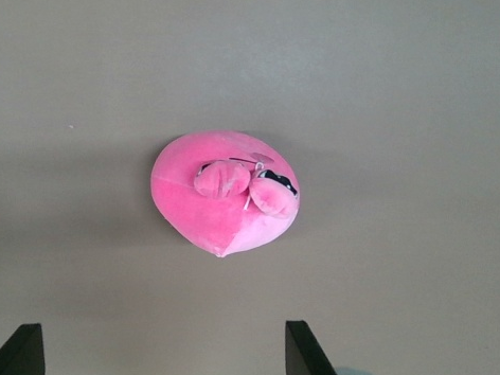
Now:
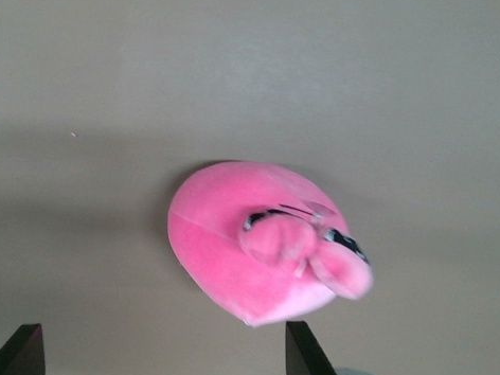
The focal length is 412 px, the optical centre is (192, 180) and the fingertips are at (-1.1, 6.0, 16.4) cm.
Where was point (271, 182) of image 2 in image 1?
[223, 142]
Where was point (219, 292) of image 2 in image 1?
[192, 232]
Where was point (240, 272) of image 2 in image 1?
[203, 212]
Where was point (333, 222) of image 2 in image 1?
[269, 166]
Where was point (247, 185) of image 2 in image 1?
[203, 146]
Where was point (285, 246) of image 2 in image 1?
[223, 182]
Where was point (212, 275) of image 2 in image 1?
[184, 219]
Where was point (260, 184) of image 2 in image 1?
[214, 145]
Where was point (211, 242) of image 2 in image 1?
[179, 192]
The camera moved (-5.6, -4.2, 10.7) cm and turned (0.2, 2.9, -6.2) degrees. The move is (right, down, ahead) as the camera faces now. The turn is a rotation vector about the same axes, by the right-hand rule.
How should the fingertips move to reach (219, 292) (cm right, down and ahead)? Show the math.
Match in image 1: (192, 232)
Lens distortion: small
Corrected for the turn = (192, 232) rotated by (-0.2, -2.9, 6.2) degrees = (165, 232)
Disparity in y = 232 - 292 = -60 px
Pixels from centre = 232 - 180 = 52 px
Depth = (focal length * move down - pixels from centre * move ahead) / disparity = (412 * (-4.2) - 52 * 10.7) / (-60) = (-1730.4 - 556.4) / (-60) = -2286.8 / (-60) = 38.1 cm
Right of the camera ≈ 2.6 cm
Down from the camera ≈ 10.5 cm
From the fingertips = (right, down, depth) - fingertips = (2.6, 10.5, 38.1) - (-1.1, 6.0, 16.4) = (3.7, 4.5, 21.7) cm
If I closed now, would that point be between the fingertips? no
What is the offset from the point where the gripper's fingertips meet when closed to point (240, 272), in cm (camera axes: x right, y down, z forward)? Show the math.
Match in image 1: (203, 212)
Lens distortion: small
Corrected for the turn = (203, 212) rotated by (-0.2, -2.9, 6.2) degrees = (179, 213)
Disparity in x = 179 - 240 = -61 px
Pixels from centre = 179 - 192 = -13 px
Depth = (focal length * move right - pixels from centre * move ahead) / disparity = (412 * (-5.6) - (-13) * 10.7) / (-61) = (-2307.2 - (-139.1)) / (-61) = -2168.1 / (-61) = 35.5 cm
Right of the camera = (x - centre x) * depth / focal length = (240 - 192) * 35.5 / 412 = 4.1 cm
Down from the camera = (y - centre y) * depth / focal length = (272 - 180) * 35.5 / 412 = 7.9 cm
From the fingertips = (right, down, depth) - fingertips = (4.1, 7.9, 35.5) - (-1.1, 6.0, 16.4) = (5.2, 1.9, 19.1) cm
If I closed now, would that point be between the fingertips? no
